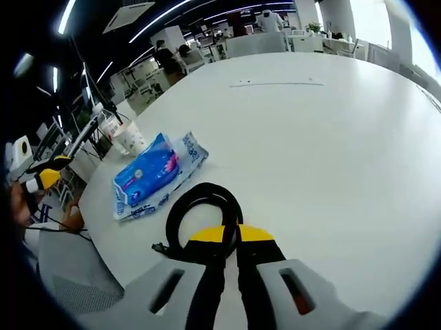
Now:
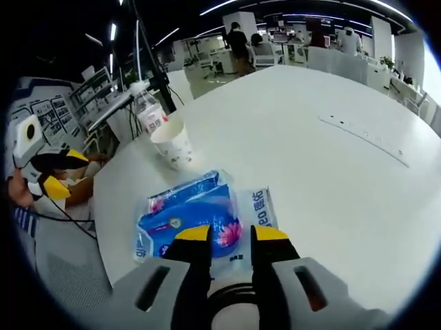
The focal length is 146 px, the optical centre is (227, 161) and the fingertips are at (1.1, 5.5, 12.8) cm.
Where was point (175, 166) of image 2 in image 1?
[133, 151]
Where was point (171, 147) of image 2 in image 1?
[127, 134]
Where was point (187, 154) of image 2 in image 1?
[139, 139]
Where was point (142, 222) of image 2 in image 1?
[116, 179]
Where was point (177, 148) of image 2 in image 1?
[131, 135]
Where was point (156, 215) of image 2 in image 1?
[124, 172]
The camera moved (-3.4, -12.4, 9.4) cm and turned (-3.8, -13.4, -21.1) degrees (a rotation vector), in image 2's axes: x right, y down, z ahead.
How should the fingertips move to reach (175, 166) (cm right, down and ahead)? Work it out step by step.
In image 1: (133, 151)
Lens distortion: too large to triangulate
Estimated depth ≈ 25.7 cm
Right of the camera ≈ -9.6 cm
Down from the camera ≈ 0.9 cm
From the fingertips = (right, down, depth) − fingertips = (-9.6, 0.9, 25.7) − (1.1, 5.5, 12.8) = (-10.7, -4.6, 12.9) cm
Would closing now pinch that exact spot? no
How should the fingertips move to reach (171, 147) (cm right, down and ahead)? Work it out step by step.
In image 1: (127, 134)
Lens distortion: too large to triangulate
Estimated depth ≈ 21.9 cm
Right of the camera ≈ -8.9 cm
Down from the camera ≈ -2.2 cm
From the fingertips = (right, down, depth) − fingertips = (-8.9, -2.2, 21.9) − (1.1, 5.5, 12.8) = (-10.0, -7.7, 9.1) cm
Would closing now pinch that exact spot? no
